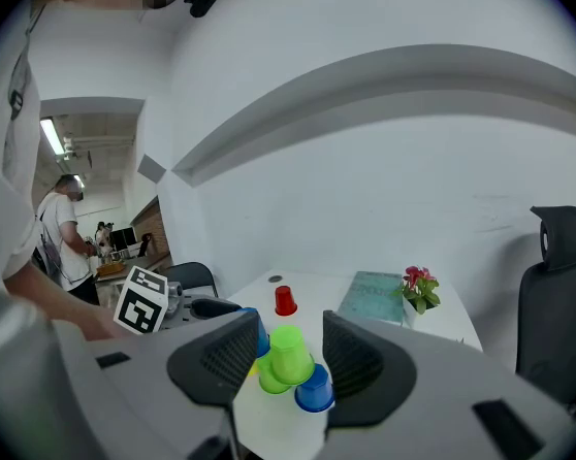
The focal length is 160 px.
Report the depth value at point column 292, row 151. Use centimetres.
61.1 cm.
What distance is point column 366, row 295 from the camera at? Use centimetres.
Approximately 41.9 cm.
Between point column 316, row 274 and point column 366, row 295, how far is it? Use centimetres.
That's roughly 28.0 cm.
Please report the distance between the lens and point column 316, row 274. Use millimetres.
Depth: 676 mm.
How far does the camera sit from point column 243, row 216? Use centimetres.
I'd say 85.8 cm.
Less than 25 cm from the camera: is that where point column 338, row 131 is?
No
